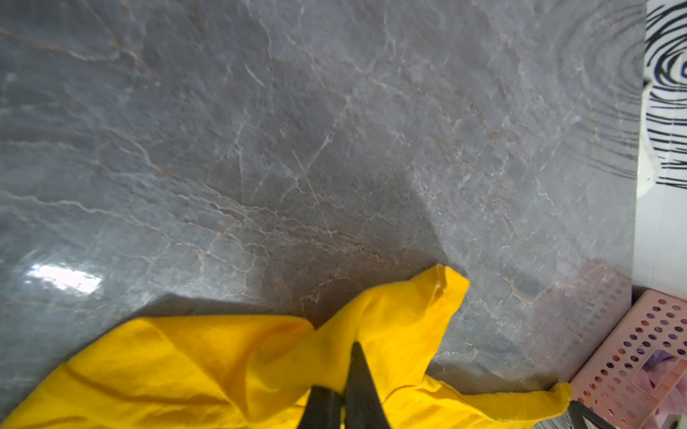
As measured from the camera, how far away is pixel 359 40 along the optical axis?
94 mm

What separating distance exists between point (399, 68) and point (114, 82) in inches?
3.97

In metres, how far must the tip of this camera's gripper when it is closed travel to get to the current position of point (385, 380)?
0.098

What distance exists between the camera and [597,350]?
43.1cm

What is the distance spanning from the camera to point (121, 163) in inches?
3.07

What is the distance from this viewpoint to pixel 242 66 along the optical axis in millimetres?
82

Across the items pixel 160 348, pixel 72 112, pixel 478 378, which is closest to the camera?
pixel 72 112

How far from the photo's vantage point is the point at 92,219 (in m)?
0.080

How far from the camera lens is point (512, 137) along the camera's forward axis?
148 millimetres

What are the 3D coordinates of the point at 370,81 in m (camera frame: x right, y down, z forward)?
(0.012, -0.053, 0.101)

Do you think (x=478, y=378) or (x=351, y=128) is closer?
(x=351, y=128)

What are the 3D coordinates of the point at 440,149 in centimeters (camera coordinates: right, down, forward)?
(5.3, -3.3, 12.8)

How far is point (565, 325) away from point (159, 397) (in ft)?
1.437

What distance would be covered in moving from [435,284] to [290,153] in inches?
4.61

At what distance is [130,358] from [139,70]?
0.102 meters

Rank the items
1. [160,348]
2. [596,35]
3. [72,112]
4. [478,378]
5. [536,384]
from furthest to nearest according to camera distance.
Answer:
[536,384]
[478,378]
[596,35]
[160,348]
[72,112]

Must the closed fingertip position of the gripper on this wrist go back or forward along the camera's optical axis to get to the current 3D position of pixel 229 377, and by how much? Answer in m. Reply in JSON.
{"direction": "forward", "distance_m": 0.019}

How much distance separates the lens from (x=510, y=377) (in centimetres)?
30.3

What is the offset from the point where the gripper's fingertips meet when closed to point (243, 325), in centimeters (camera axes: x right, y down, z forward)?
(-4.6, -0.2, 1.8)

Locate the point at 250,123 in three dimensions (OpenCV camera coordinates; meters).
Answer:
(-0.034, -0.032, 0.089)

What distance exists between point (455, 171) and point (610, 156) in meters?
0.182

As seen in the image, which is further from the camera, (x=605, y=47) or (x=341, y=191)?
(x=605, y=47)

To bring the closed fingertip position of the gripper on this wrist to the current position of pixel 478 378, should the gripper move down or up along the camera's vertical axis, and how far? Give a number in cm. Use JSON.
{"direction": "down", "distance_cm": 11.6}

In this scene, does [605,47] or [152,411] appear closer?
[152,411]

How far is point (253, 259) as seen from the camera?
0.355ft

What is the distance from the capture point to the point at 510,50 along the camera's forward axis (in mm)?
124

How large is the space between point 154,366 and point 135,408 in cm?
2.0
